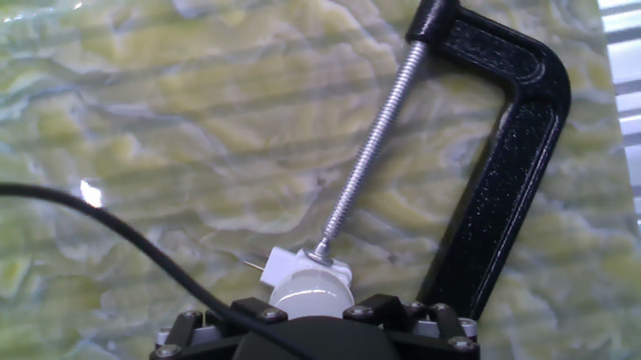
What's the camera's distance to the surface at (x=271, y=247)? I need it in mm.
343 mm
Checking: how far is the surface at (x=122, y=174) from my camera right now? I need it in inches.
14 in
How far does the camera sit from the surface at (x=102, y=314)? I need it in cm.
35 cm
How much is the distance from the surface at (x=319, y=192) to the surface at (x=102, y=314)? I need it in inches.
7 in
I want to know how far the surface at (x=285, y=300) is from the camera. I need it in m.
0.21 m
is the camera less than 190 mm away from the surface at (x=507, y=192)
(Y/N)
N
